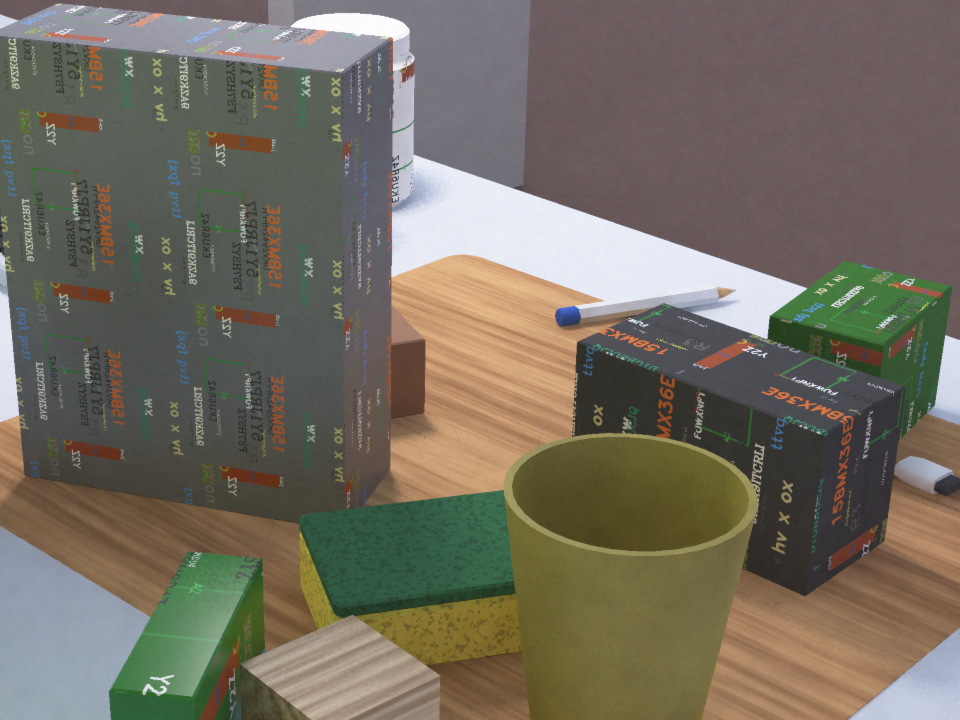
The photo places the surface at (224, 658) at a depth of 58.2 centimeters.
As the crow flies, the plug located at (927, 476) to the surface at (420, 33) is 232.4 centimeters.
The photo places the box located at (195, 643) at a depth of 57.4 centimeters.
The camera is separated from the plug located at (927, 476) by 81.9 centimeters.
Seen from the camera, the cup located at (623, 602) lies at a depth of 58.2 centimeters.
